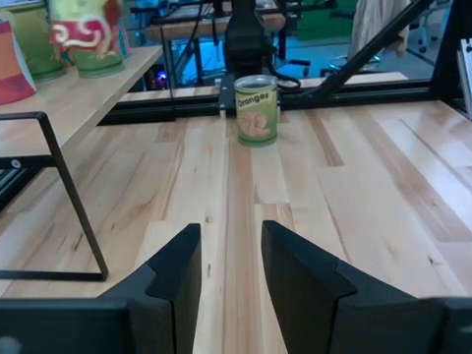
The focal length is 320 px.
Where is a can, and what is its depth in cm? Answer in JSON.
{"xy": [255, 88], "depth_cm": 48.6}
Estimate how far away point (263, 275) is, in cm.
31.2
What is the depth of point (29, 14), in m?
0.413
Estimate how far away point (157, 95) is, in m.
0.740
